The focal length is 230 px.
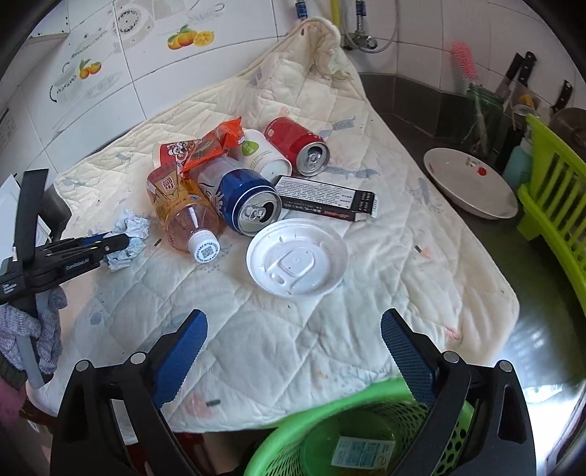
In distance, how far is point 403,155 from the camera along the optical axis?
30.1 cm

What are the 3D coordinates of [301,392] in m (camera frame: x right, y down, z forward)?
(0.008, 0.115, 0.154)

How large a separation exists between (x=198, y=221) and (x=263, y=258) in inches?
3.14

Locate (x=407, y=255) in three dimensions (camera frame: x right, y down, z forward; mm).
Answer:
(121, 7, 216)

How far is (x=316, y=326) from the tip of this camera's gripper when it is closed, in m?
0.065

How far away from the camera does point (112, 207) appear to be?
1.174 ft

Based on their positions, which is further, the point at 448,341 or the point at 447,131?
the point at 447,131

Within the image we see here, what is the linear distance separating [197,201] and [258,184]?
70 millimetres

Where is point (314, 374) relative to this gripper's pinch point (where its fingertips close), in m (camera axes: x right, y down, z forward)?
(0.017, 0.064, 0.031)

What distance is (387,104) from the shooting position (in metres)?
0.487

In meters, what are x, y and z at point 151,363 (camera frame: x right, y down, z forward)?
(-0.053, 0.043, 0.064)

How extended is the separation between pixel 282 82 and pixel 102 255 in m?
0.371

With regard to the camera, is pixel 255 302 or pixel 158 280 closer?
pixel 255 302

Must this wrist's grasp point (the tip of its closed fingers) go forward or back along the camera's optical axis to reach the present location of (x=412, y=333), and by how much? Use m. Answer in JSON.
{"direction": "back", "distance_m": 0.045}

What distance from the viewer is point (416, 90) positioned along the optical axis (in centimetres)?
38.5

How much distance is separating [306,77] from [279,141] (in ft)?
0.551

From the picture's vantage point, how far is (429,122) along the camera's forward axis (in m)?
0.404

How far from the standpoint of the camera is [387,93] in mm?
462

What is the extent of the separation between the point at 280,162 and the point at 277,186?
0.034 m

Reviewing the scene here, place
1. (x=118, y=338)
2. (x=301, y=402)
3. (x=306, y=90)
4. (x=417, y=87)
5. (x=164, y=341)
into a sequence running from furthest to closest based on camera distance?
1. (x=417, y=87)
2. (x=306, y=90)
3. (x=118, y=338)
4. (x=301, y=402)
5. (x=164, y=341)

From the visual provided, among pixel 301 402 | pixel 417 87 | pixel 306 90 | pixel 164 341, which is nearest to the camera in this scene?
pixel 164 341

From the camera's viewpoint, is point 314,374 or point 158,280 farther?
point 158,280

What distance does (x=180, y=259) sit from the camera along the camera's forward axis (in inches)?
9.78

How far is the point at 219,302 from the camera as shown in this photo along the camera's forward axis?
0.685ft

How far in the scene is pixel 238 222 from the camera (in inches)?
8.70

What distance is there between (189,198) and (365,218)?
0.196m

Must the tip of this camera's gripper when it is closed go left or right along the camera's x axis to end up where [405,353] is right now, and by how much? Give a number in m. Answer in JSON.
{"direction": "right", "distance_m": 0.048}
